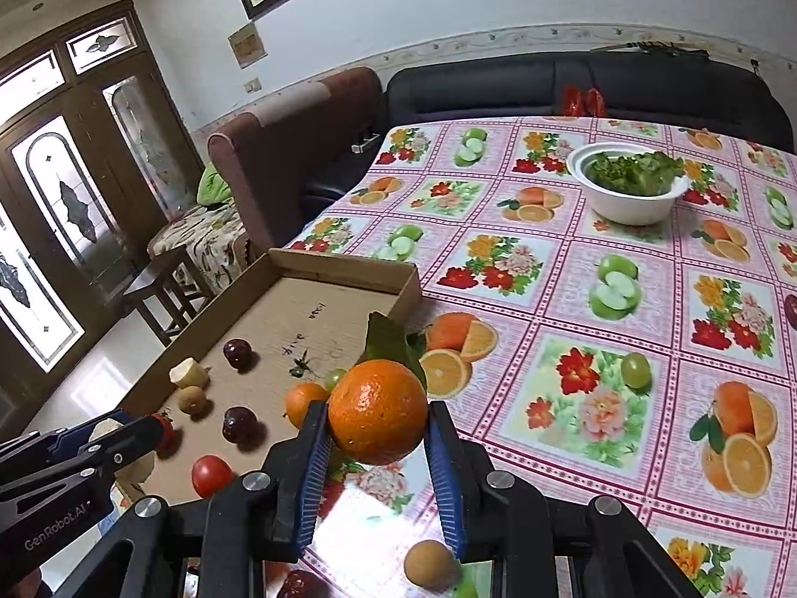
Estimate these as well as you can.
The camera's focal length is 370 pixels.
[INFO] the orange fruit located at column 376, row 405-the shallow cardboard box closer to camera: the orange fruit
[INFO] range to the red tomato located at column 210, row 473: 0.220 m
[INFO] the orange fruit located at column 376, row 405 measured width: 0.030 m
